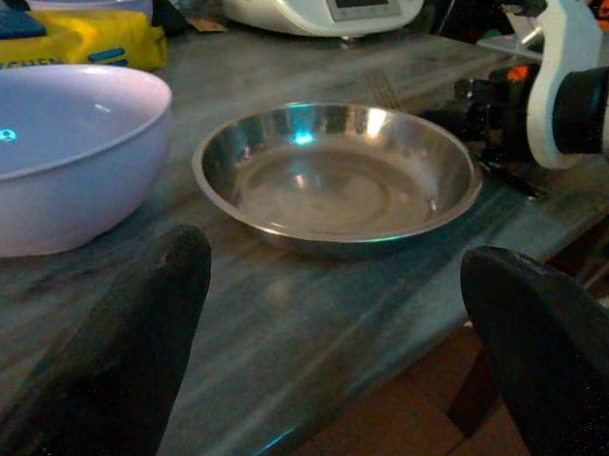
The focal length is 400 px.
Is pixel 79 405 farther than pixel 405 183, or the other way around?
pixel 405 183

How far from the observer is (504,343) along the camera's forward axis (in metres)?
0.08

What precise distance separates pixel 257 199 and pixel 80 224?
91 millimetres

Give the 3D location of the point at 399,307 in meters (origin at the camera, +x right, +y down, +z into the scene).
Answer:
(0.043, 0.036, 0.176)

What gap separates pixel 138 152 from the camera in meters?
0.17

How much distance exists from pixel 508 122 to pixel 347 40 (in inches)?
15.11

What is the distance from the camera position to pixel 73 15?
0.36 metres

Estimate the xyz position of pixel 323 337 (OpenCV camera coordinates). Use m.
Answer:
(0.008, 0.046, 0.164)

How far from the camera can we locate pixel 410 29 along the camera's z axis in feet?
2.01

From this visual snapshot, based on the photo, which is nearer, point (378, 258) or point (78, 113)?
point (378, 258)

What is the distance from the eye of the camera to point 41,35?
1.090 feet

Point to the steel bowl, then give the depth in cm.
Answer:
(334, 176), 25.2 cm

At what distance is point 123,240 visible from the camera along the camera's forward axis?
0.20 meters

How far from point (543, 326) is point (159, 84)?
0.21 meters

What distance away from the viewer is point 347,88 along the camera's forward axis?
398mm

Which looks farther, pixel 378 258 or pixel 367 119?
pixel 367 119

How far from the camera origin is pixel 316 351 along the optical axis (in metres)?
0.16
